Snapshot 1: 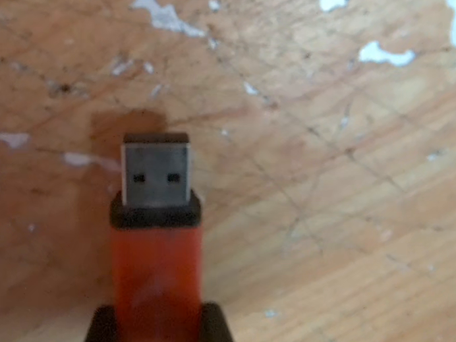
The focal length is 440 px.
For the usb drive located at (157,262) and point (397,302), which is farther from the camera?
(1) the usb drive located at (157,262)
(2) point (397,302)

2

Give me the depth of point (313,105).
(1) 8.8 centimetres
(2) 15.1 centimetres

1

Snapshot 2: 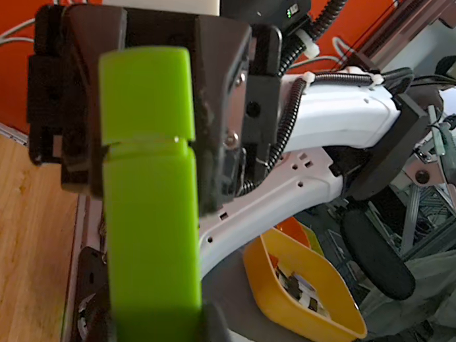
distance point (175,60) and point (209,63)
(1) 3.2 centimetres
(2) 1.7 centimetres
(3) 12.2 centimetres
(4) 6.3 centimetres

4

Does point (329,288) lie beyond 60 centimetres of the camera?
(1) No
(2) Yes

2

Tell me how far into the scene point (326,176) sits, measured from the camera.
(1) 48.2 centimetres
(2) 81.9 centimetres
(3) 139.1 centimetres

1

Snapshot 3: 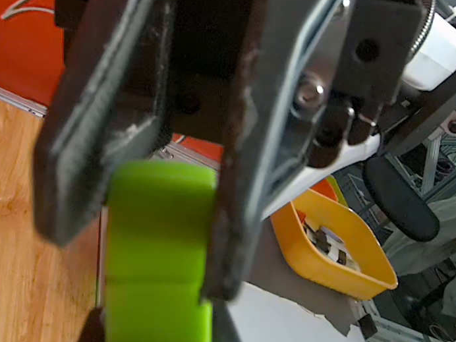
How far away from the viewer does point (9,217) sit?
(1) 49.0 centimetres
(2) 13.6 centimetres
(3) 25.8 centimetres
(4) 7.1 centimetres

1

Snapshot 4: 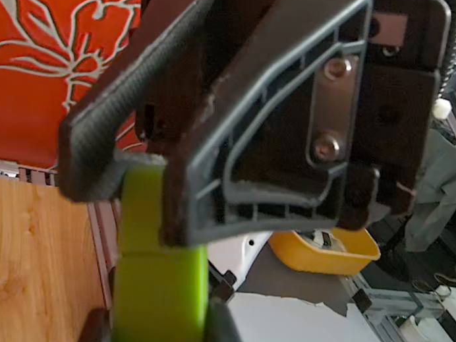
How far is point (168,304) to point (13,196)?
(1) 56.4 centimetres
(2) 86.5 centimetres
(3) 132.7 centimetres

1

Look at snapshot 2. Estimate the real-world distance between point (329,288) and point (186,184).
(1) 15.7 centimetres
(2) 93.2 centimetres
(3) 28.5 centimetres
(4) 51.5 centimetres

2

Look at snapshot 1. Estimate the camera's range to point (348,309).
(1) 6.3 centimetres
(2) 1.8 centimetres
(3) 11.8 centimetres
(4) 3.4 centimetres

3

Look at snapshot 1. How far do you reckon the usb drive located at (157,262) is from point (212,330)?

1.6 centimetres

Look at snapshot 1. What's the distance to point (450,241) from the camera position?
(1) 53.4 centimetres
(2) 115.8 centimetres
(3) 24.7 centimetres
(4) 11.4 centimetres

4

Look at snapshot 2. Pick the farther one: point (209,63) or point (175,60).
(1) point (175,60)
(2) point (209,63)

2

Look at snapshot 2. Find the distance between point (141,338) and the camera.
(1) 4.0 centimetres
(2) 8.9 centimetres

2

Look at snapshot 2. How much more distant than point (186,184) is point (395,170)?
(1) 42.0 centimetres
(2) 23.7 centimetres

1

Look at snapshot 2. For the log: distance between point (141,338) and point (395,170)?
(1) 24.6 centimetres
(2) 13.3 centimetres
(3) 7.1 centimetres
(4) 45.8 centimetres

4

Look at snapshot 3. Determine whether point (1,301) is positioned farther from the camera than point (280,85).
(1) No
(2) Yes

2

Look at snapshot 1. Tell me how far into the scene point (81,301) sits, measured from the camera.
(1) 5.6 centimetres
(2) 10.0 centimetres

2

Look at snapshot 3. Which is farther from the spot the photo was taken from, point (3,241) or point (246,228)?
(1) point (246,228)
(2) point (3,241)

2

